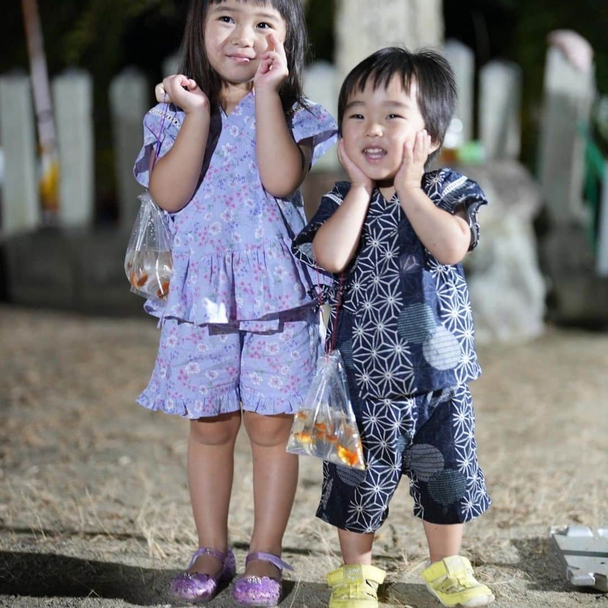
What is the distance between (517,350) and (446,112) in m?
3.37

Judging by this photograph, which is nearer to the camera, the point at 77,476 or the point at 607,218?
the point at 77,476

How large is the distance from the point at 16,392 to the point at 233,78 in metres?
2.84

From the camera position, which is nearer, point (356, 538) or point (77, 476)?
point (356, 538)

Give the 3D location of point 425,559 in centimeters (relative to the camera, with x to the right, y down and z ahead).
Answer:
(36, 75, 260)

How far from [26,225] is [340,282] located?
17.7 feet

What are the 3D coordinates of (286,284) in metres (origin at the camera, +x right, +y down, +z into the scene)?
(-0.05, -0.05, 2.28)

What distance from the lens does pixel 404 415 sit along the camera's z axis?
2.16m

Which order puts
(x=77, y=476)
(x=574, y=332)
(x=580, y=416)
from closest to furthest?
(x=77, y=476), (x=580, y=416), (x=574, y=332)

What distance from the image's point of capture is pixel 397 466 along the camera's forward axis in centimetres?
221

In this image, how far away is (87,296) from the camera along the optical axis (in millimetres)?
6742

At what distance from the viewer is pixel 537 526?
2879 millimetres

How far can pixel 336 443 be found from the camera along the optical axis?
215cm

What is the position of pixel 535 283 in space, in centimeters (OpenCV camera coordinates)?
(150, -13, 572)

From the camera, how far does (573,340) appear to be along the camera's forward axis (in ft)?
18.6

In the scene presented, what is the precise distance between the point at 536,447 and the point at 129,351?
265 centimetres

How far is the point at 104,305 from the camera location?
267 inches

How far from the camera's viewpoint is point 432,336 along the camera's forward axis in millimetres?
2123

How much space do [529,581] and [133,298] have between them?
478 centimetres

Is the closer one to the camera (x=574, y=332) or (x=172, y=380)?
(x=172, y=380)

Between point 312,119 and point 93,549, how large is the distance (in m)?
1.45

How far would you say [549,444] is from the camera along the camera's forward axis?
147 inches

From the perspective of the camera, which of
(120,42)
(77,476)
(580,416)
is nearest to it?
(77,476)
